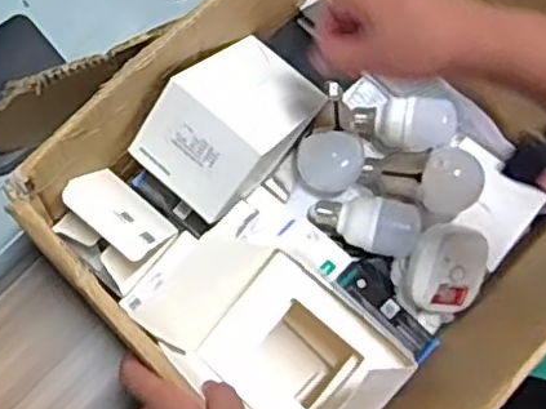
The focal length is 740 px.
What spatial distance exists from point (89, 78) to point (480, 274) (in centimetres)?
38.2

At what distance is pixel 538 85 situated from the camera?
449 millimetres

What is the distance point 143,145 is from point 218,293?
0.133 meters

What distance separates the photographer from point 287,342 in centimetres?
66.1

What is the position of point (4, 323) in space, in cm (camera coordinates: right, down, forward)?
(-27.0, 12.1, 71.4)

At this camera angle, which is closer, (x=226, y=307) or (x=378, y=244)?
(x=226, y=307)

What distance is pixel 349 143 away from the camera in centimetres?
67.6

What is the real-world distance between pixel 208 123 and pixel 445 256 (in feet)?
0.800

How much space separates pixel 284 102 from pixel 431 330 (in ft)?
0.826

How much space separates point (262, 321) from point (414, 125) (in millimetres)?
237

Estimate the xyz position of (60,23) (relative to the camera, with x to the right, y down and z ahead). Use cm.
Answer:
(-21.4, -18.2, 71.6)

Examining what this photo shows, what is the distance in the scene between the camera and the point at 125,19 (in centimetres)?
74.5

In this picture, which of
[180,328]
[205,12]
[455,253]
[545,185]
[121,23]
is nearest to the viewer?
[545,185]

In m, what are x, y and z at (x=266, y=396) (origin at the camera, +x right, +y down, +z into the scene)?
(-0.007, 0.152, 0.594)

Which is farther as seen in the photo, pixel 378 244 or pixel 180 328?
pixel 378 244

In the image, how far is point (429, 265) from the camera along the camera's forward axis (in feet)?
2.188

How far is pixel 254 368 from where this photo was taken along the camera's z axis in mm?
596

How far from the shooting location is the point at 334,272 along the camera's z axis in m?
0.680

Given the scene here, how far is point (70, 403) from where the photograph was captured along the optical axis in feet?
2.278

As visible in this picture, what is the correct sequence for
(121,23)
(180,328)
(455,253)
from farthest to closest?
1. (121,23)
2. (455,253)
3. (180,328)

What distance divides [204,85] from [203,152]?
5.2 centimetres

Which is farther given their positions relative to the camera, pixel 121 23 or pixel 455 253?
pixel 121 23

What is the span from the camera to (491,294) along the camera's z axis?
704mm
